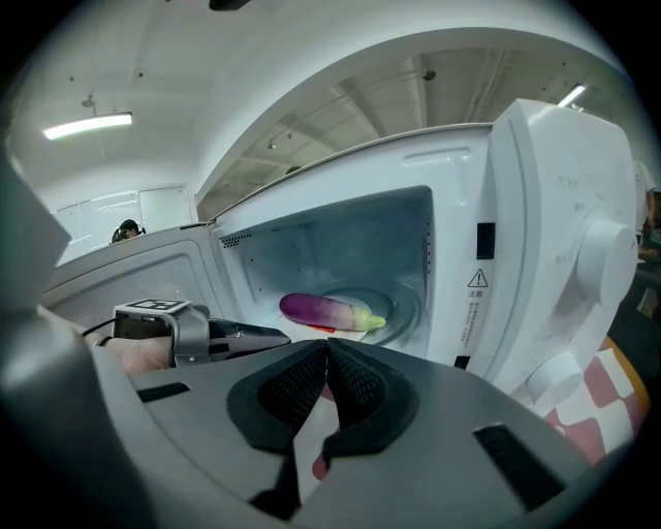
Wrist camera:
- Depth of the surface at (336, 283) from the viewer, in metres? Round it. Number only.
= 0.43
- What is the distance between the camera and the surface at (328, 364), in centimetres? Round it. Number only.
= 10
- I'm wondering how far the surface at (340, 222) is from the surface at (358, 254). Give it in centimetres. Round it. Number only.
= 9
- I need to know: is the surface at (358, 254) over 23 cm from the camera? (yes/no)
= yes
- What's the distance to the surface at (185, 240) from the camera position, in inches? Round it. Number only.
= 7
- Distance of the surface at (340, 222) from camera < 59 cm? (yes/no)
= yes
